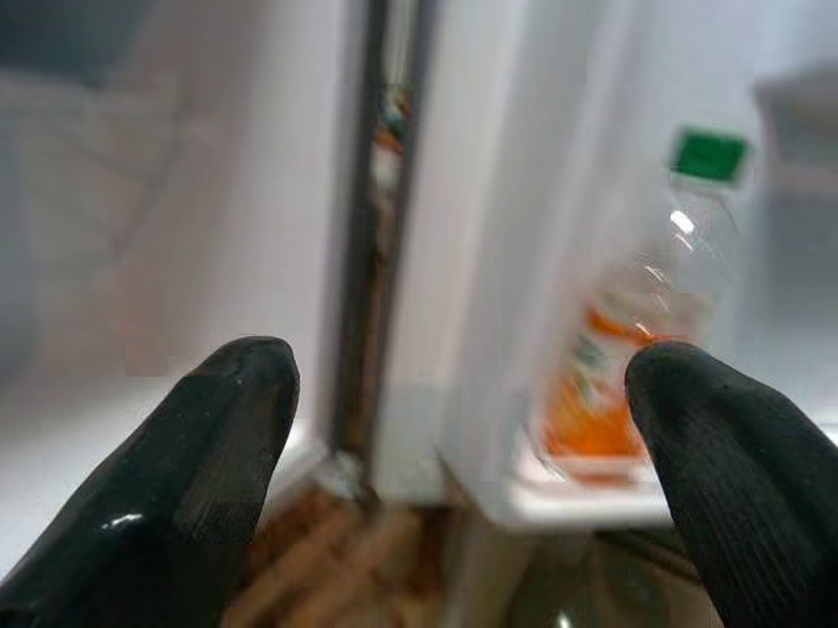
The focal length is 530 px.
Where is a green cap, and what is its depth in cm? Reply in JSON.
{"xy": [711, 156], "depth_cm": 24.8}
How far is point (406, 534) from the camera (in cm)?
33.6
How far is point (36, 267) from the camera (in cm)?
34.7
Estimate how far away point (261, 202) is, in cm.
29.8
